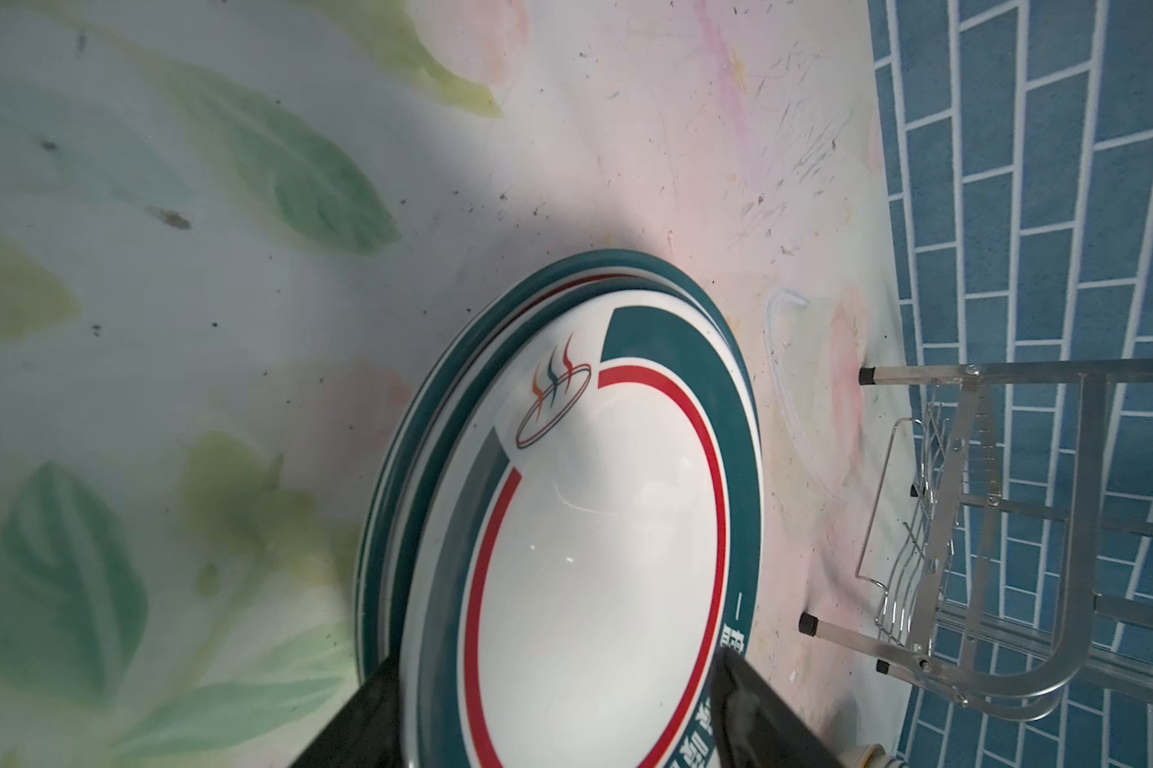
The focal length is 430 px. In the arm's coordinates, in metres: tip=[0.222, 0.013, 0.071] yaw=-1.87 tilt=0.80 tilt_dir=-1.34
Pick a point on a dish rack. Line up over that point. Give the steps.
Dish rack: pixel (1055, 660)
Spot straight below the gripper: (496, 606)
Offset right in the image: about 0.330 m
Offset up in the image: about -0.109 m
Image right, in the arm's axes = (cos(yaw), sin(yaw)) = (cos(-1.87), sin(-1.87)) = (-0.295, -0.956)
Image up, in the arm's axes = (-sin(yaw), cos(yaw)) = (0.956, -0.295)
Move = offset right * image right + offset up * image up = 0.330 * (-0.295, -0.956) + (-0.109) * (0.956, -0.295) = (-0.202, -0.283) m
New position = tip + move = (0.222, 0.013) + (-0.202, -0.283) = (0.020, -0.270) m
Distance to move = sqrt((-0.202)^2 + (-0.283)^2) = 0.348 m
Lined up before moving (within 0.02 m)? 0.348 >= 0.02, so no
